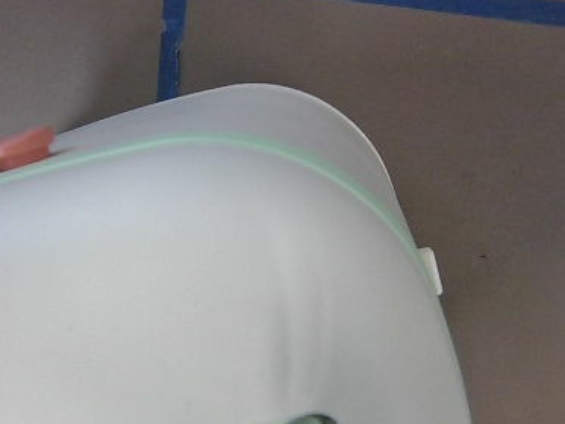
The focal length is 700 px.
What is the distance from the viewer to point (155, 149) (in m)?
0.158

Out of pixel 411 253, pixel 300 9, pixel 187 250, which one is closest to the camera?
pixel 187 250

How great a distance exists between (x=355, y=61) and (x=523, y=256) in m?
0.118

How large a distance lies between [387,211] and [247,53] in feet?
0.520

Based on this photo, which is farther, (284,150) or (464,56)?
(464,56)

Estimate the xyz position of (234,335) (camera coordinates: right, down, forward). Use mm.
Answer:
(-10, 26, 145)

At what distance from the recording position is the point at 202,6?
30.0cm

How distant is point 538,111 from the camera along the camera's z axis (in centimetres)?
30.2

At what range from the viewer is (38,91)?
1.044 ft

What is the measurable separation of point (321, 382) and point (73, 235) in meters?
0.061

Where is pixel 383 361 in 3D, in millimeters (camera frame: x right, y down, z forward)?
(22, 32, 152)

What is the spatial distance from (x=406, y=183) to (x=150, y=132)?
168 mm

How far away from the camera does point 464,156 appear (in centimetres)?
31.1

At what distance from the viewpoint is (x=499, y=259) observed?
325 millimetres

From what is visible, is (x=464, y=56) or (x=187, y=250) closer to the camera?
(x=187, y=250)

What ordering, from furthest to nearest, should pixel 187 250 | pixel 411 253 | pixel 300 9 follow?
pixel 300 9 > pixel 411 253 > pixel 187 250

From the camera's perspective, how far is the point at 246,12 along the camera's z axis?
11.79 inches

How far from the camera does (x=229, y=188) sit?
0.148 metres

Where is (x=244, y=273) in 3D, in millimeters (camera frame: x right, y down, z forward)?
(-8, 13, 144)

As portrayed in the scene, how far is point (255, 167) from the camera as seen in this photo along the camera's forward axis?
5.98 inches

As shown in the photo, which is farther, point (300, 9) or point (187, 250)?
point (300, 9)

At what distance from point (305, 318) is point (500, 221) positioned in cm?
19.8

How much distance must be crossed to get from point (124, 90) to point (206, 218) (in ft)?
0.612
